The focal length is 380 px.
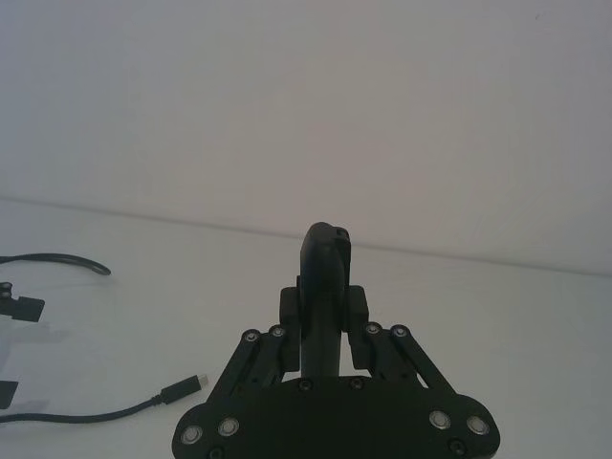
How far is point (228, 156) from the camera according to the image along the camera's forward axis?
556 mm

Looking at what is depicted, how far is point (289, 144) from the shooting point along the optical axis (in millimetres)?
531

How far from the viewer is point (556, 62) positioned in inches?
16.81

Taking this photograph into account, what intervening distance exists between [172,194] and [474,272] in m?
0.46

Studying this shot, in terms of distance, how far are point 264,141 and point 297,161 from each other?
0.06 m

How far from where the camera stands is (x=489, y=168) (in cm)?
49.6

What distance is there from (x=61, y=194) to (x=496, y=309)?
2.282 ft

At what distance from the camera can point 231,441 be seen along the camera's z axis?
0.311ft

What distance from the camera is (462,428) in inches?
3.85

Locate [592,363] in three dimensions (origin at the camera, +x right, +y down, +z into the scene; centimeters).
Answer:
(27.7, 13.1, 36.2)

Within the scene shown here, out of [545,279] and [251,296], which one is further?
[545,279]

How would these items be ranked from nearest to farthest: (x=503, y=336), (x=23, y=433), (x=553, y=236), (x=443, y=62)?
(x=23, y=433) < (x=503, y=336) < (x=443, y=62) < (x=553, y=236)

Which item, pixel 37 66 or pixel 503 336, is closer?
pixel 503 336

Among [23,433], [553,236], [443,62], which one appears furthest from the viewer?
[553,236]

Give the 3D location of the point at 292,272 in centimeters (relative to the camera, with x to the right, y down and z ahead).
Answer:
(-1.9, 5.2, 46.4)

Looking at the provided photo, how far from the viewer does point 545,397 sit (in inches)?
12.90

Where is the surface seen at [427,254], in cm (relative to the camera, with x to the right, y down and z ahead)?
(16.8, 3.6, 52.6)

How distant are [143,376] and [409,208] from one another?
397 mm

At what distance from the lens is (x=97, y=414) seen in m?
0.29

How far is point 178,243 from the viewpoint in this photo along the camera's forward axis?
1.668 ft

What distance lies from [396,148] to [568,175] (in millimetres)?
223

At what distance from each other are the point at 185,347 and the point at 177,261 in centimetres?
14.5

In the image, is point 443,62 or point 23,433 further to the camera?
point 443,62
